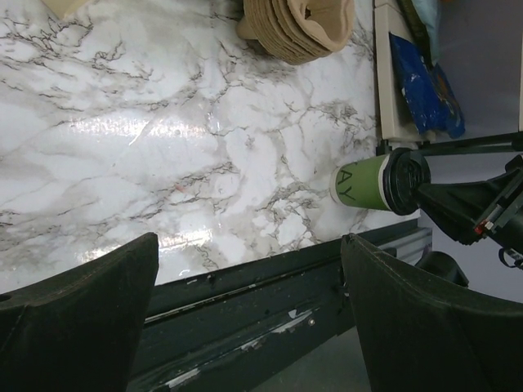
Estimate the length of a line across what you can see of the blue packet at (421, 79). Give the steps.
True size: about 18.2 cm
Edges: (404, 39), (444, 130)
Size in pixels = sqrt((444 - 404)^2 + (130 - 39)^2) = 99 px
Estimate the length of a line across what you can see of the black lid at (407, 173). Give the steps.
True size: about 9.0 cm
Edges: (393, 211), (416, 151)
Size in pixels = sqrt((416 - 393)^2 + (211 - 151)^2) = 64 px
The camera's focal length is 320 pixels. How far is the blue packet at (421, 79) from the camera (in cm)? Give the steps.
Distance = focal length * true size / size in pixels = 320 * 18.2 / 99 = 58.8 cm
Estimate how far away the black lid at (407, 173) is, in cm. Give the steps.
Distance = focal length * true size / size in pixels = 320 * 9.0 / 64 = 45.0 cm
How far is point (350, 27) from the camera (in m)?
0.337
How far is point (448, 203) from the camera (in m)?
0.407
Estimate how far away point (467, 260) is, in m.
0.750
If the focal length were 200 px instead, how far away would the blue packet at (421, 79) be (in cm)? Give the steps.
Distance = focal length * true size / size in pixels = 200 * 18.2 / 99 = 36.8 cm
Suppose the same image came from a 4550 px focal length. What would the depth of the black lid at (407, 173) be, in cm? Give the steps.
Distance = focal length * true size / size in pixels = 4550 * 9.0 / 64 = 639.8 cm
